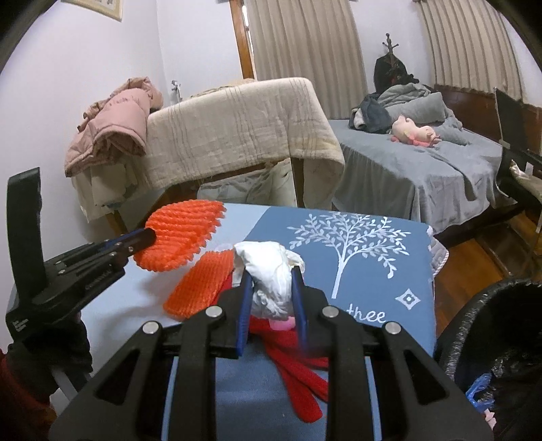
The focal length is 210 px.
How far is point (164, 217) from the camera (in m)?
0.20
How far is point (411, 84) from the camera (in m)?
1.04
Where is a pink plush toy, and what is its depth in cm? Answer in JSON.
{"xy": [405, 132], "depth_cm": 89.4}
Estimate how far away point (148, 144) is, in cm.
58.6
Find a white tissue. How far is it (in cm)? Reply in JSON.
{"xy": [270, 264], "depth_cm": 11.3}
